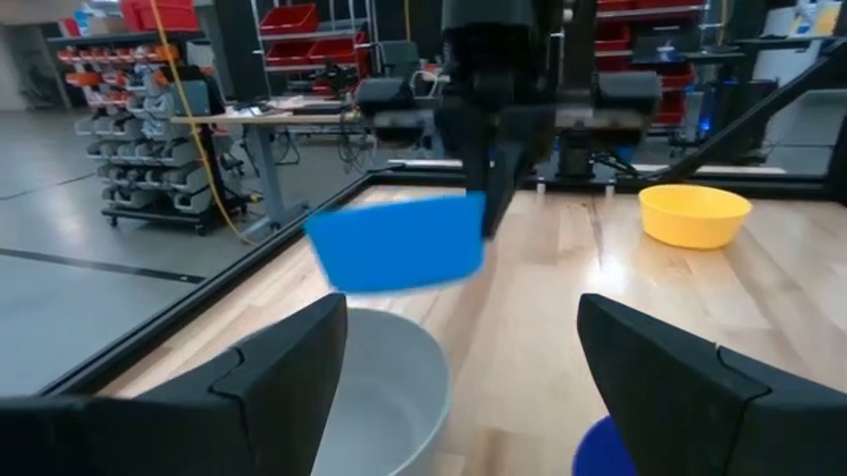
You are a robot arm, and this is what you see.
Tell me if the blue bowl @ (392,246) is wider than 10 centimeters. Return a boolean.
False
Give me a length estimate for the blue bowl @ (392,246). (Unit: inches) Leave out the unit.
3.2
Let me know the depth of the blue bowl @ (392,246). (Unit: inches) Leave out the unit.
8.2
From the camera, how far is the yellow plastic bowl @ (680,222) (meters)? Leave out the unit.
0.500
